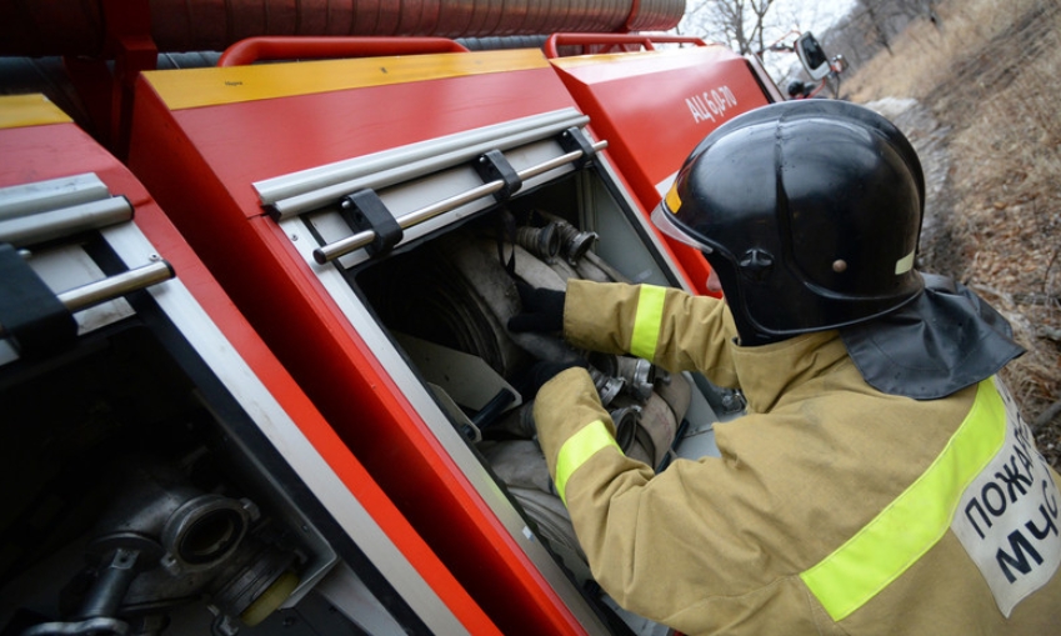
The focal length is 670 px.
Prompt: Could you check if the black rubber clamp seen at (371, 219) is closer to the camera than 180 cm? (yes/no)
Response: yes

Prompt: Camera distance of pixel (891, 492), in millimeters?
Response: 730 mm from the camera.

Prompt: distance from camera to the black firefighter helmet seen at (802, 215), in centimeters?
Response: That's 83.5 cm.

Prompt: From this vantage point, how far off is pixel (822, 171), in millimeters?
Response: Pixel (822, 171) sits about 824 mm away.

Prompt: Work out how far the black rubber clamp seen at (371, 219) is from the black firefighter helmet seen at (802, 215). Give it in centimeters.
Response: The distance is about 55.5 cm.

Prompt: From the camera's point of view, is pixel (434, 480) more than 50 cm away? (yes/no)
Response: yes

